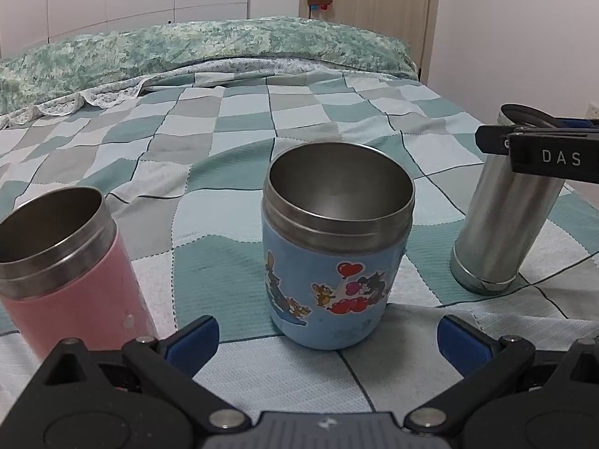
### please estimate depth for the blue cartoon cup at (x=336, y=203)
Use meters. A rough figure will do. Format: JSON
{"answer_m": 0.21}

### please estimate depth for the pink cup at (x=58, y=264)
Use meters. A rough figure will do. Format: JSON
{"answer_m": 0.11}

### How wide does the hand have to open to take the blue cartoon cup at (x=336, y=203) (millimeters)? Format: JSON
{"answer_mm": 73}

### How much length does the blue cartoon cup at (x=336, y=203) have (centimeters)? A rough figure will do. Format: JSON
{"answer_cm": 13}

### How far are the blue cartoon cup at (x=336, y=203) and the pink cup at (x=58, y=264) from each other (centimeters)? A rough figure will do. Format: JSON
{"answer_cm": 16}

